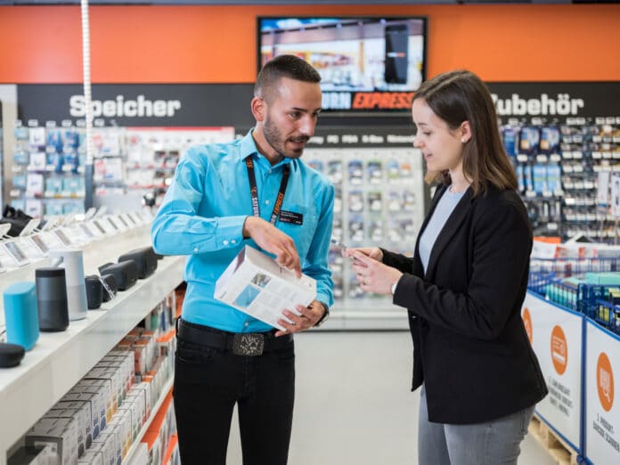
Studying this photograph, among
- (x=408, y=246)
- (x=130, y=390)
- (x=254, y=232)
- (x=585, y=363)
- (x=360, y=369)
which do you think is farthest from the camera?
(x=408, y=246)

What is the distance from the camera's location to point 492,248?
5.84 ft

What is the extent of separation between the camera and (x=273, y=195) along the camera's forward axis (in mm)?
2170

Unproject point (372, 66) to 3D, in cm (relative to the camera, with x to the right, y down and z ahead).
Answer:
(82, -216, 859)

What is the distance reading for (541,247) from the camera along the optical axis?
5477mm

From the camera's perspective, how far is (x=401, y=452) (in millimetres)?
4297

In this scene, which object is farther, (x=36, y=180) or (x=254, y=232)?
(x=36, y=180)

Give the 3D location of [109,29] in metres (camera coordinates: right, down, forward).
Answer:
(-2.68, -2.70, 8.79)

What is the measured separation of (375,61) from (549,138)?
2.43 m

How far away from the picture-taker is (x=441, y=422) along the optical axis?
1.91m

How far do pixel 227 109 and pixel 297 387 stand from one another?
4546mm

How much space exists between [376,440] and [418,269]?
8.78ft

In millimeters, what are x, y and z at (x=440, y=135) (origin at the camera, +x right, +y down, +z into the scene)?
(378, -280, 1908)

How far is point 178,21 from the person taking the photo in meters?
8.80

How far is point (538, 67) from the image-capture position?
29.4ft

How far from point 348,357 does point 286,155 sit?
4778 millimetres

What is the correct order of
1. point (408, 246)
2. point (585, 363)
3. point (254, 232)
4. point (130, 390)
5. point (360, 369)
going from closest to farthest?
point (254, 232) → point (130, 390) → point (585, 363) → point (360, 369) → point (408, 246)

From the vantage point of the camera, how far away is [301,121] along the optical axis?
204cm

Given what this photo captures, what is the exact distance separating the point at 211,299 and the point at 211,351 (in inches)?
6.4

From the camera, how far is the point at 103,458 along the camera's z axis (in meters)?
2.23

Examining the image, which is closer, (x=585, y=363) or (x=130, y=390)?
(x=130, y=390)

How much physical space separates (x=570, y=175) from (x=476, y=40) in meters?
2.21

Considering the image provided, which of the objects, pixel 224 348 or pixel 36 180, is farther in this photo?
pixel 36 180
